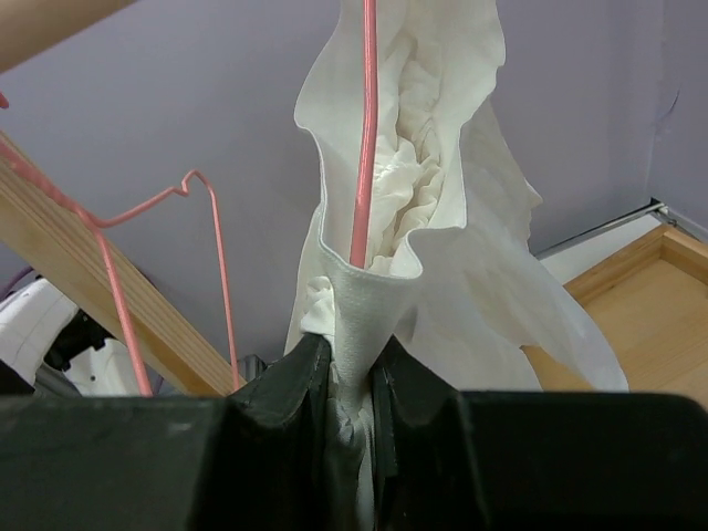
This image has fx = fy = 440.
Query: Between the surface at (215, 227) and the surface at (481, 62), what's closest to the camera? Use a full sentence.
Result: Of the surface at (215, 227) and the surface at (481, 62), the one in front from the camera's view is the surface at (481, 62).
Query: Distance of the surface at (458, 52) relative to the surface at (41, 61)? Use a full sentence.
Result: The surface at (41, 61) and the surface at (458, 52) sit about 18.8 inches from each other.
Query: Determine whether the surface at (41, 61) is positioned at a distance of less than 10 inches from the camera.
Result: no
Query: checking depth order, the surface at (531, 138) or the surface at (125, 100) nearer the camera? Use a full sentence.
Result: For the surface at (531, 138) versus the surface at (125, 100), closer to the camera is the surface at (125, 100).
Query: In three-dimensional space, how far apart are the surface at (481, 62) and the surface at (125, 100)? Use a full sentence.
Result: As the crow flies, the surface at (481, 62) to the surface at (125, 100) is 17.8 inches.
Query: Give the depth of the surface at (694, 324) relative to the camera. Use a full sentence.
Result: Looking through the camera, the surface at (694, 324) is about 21.3 inches away.
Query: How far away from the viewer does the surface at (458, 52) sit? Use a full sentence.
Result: The camera is separated from the surface at (458, 52) by 7.1 inches.
